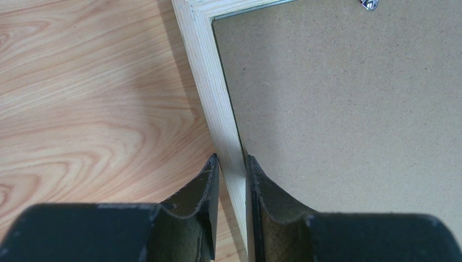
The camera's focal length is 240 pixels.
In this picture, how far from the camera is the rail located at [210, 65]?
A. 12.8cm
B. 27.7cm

A

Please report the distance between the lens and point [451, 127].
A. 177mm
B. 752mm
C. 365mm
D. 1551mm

A

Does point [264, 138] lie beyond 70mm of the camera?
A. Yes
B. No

A

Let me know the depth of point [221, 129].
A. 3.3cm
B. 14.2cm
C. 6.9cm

B

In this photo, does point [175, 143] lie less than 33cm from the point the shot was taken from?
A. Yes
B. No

A

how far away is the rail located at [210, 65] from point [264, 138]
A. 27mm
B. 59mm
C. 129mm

B

